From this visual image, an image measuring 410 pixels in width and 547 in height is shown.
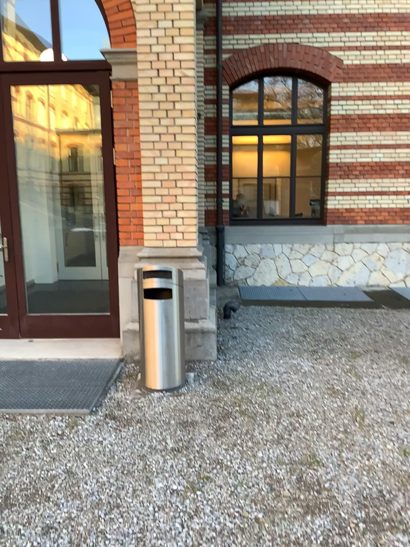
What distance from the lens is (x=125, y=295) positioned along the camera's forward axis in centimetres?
474

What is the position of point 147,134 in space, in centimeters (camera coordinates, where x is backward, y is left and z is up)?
(-422, 53, 124)

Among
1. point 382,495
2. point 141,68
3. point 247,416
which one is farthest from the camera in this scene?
point 141,68

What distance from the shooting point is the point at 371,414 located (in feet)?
10.9

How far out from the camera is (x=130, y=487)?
2455mm

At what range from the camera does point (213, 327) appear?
4.46 metres

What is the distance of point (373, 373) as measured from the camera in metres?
4.07

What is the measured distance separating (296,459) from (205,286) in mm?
1952

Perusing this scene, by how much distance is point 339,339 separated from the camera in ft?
16.2

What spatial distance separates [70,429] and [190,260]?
1867 mm

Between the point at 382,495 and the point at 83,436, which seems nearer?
the point at 382,495

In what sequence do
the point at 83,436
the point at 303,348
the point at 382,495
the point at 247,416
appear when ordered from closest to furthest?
the point at 382,495 < the point at 83,436 < the point at 247,416 < the point at 303,348

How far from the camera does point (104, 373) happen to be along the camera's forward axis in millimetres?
3971

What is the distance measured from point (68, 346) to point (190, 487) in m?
2.71

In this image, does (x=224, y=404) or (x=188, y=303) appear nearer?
(x=224, y=404)

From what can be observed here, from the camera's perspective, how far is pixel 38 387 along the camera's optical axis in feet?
12.1

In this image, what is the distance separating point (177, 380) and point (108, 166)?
2.26m

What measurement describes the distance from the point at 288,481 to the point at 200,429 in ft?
2.42

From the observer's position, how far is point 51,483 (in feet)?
8.28

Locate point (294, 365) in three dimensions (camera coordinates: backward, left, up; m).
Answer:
(-4.30, -0.86, -0.93)

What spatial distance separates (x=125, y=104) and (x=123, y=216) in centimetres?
111

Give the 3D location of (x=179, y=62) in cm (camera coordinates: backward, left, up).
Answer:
(-412, 23, 187)
